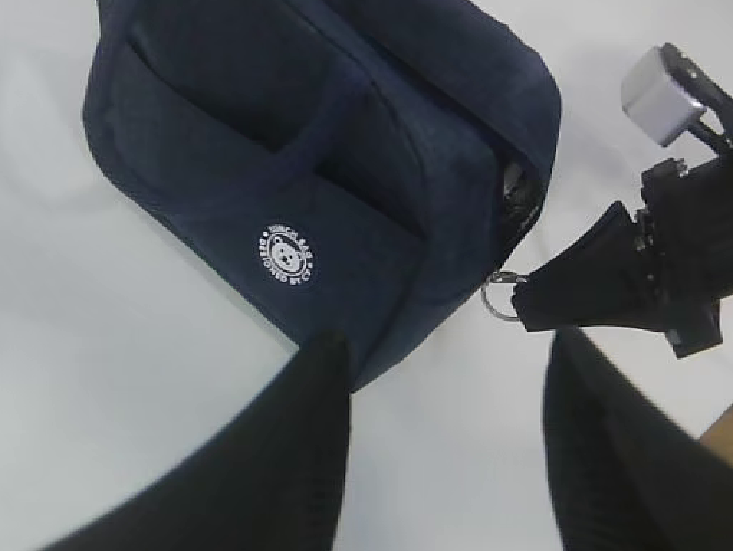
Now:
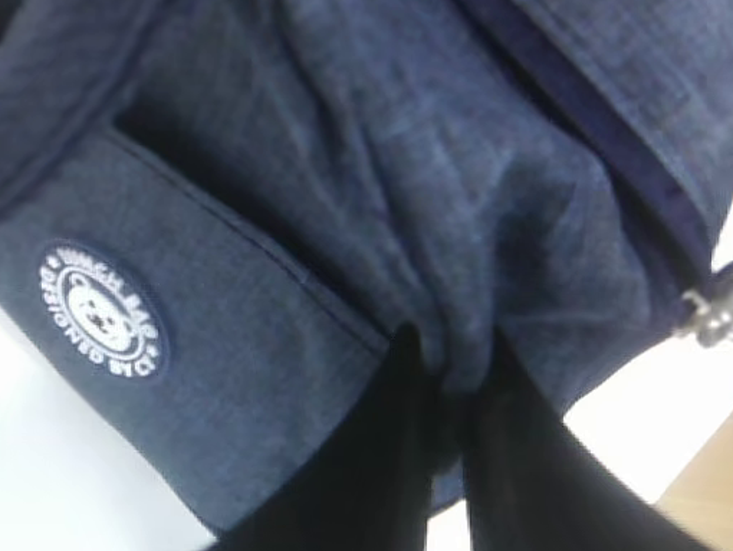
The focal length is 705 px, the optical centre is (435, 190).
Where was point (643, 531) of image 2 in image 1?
on the gripper
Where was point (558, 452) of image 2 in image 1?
on the gripper
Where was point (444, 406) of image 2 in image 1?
on the gripper
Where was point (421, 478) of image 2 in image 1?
on the gripper
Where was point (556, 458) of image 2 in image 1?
on the gripper
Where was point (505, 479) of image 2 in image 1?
on the gripper
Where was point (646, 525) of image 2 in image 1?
on the gripper
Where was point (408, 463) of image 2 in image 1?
on the gripper
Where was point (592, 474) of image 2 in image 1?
on the gripper
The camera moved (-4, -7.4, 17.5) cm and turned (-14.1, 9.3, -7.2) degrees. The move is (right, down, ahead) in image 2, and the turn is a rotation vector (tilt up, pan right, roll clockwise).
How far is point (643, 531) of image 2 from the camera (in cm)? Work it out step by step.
Match in image 1: it moves with the camera, so can't triangulate
Depth by eye ≈ 6.5 cm
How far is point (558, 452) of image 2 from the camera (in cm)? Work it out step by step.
Match in image 1: it moves with the camera, so can't triangulate
Depth by eye ≈ 8.0 cm
